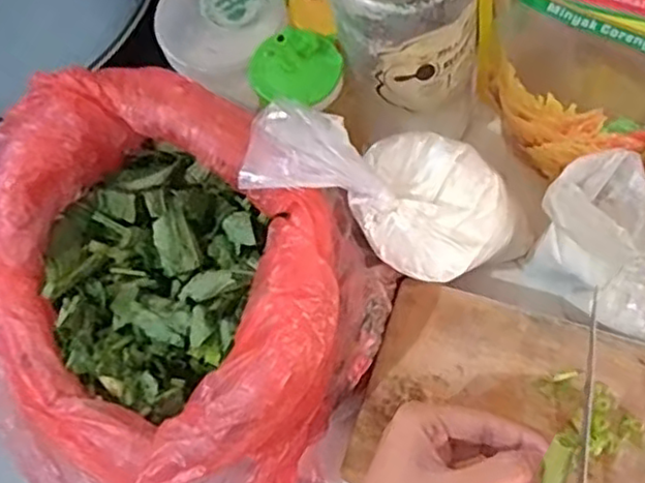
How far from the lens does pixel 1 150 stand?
45.2 cm

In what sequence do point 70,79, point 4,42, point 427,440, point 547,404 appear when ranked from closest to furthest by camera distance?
point 427,440 → point 547,404 → point 70,79 → point 4,42

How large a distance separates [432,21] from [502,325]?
0.188 m

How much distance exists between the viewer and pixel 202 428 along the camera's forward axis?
360 mm

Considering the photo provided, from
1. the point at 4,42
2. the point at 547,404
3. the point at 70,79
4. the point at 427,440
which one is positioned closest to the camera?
the point at 427,440

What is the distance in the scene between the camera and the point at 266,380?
34.8cm

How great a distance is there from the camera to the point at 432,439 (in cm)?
33.6

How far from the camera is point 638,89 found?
506 mm

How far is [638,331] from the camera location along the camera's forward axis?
1.349ft

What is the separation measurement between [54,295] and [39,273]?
1.7cm

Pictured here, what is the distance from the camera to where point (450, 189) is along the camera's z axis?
0.402m

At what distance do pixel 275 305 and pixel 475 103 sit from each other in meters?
0.272

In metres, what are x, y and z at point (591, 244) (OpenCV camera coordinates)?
(0.168, 0.002, 0.412)

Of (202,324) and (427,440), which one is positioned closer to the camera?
(427,440)

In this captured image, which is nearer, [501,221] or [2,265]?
[501,221]

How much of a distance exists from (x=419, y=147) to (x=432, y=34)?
0.214ft

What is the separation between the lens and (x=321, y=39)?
453 millimetres

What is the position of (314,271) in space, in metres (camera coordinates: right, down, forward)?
(-0.003, 0.016, 0.355)

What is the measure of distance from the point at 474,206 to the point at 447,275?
45 mm

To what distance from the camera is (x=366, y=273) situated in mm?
418

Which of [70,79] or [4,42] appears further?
[4,42]

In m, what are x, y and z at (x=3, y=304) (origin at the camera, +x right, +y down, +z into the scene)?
(-0.199, 0.040, 0.461)

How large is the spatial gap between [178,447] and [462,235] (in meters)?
0.193
